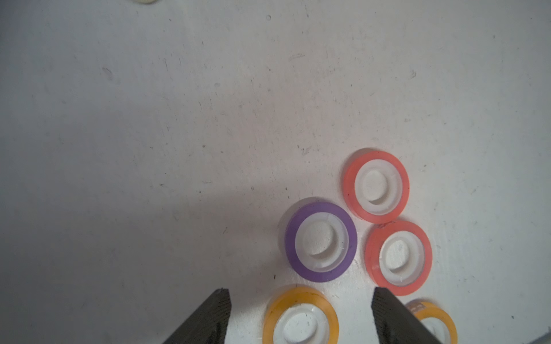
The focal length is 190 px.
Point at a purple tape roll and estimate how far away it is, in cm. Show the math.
Pixel: (322, 267)
Endpoints: (284, 242), (357, 242)
Size in the image = 357 - 284 = 73 px
Real size ≈ 5.5 cm
Depth = focal length * real size / size in the image = 190 * 5.5 / 73 = 14.3 cm
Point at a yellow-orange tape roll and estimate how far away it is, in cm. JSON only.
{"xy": [293, 302], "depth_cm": 13.5}
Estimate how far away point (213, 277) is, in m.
0.133
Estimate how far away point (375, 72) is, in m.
0.160
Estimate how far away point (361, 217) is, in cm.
14.8
